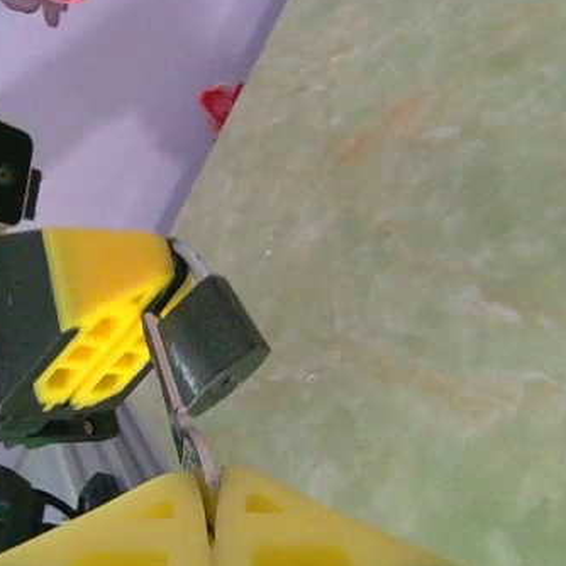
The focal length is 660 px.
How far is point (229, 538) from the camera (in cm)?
7.0
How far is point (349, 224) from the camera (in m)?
0.40
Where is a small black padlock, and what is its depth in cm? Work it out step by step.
Location: (212, 339)
Edge pixels: (179, 303), (235, 386)
Span in the image = √((235 - 179)² + (386 - 303)²) = 100 px
Physical span ≈ 2.9 cm
Distance from the camera = focal length · physical span / span in the image = 660 · 2.9 / 100 = 19.1 cm
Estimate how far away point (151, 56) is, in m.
0.69
